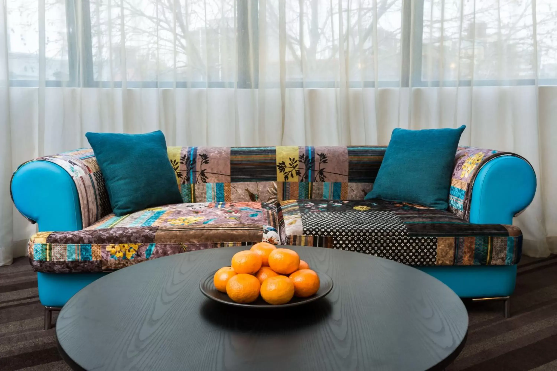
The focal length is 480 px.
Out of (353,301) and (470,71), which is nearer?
(353,301)

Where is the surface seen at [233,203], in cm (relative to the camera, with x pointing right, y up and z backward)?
(-24, -9, -247)

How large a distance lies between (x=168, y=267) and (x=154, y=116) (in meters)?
1.95

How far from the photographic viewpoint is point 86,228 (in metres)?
2.01

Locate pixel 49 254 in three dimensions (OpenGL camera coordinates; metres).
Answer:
(-0.87, -0.26, -1.81)

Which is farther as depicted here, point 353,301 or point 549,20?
point 549,20

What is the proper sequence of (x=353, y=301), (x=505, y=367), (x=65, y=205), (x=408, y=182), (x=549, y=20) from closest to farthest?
(x=353, y=301) → (x=505, y=367) → (x=65, y=205) → (x=408, y=182) → (x=549, y=20)

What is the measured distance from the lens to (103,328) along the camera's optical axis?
938 millimetres

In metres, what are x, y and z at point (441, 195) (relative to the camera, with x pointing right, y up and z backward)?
(0.79, -0.05, -2.30)

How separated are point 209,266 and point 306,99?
198 cm

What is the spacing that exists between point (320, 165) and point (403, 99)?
0.91 metres

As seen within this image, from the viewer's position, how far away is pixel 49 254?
5.93 feet

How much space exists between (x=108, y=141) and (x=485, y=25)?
2430mm

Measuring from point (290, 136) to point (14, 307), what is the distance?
1.85 m

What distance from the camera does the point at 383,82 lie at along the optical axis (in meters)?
3.17

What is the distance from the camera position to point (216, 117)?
122 inches

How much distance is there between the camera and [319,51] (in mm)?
3086

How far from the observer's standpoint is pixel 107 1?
294 cm

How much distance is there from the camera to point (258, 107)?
3.08m

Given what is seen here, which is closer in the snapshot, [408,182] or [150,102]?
[408,182]

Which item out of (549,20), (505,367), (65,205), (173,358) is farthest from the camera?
(549,20)

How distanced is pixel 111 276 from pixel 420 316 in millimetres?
784

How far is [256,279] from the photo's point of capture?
1.02 meters
